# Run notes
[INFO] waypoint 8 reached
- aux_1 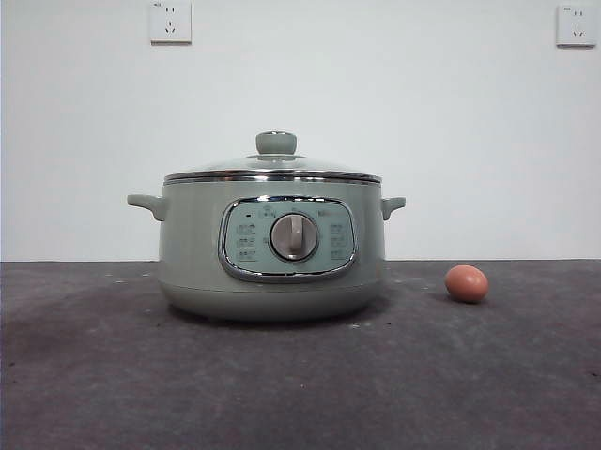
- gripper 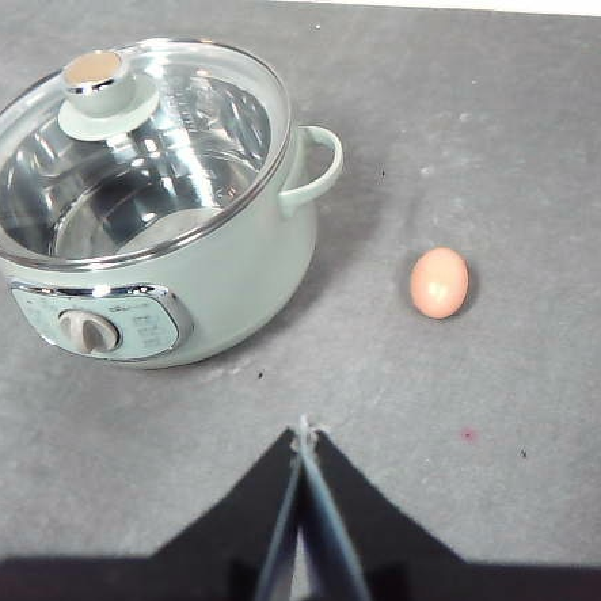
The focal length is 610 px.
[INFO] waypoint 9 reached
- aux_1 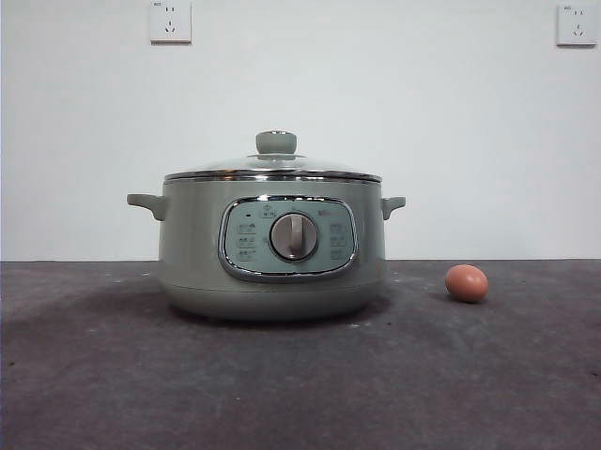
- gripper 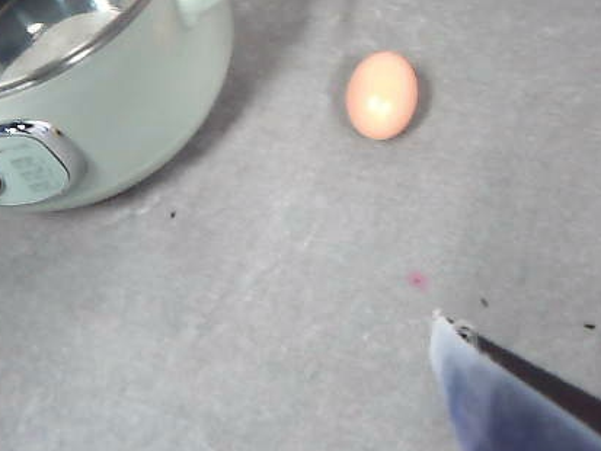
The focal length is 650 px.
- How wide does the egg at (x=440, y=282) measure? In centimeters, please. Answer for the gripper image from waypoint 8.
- 4.4 centimeters.
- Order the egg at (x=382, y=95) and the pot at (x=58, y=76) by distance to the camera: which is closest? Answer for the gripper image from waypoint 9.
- The pot.
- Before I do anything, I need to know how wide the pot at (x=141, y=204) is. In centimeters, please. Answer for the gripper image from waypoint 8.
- 22.3 centimeters.
